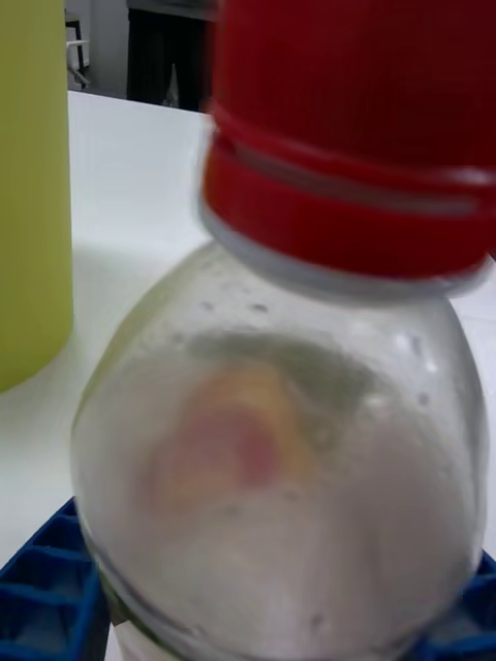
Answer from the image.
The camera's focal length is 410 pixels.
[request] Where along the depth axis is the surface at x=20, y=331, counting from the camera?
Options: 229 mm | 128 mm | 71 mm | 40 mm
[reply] 229 mm
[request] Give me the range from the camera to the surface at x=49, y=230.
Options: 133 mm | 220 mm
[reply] 220 mm
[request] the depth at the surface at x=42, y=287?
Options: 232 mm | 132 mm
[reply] 232 mm
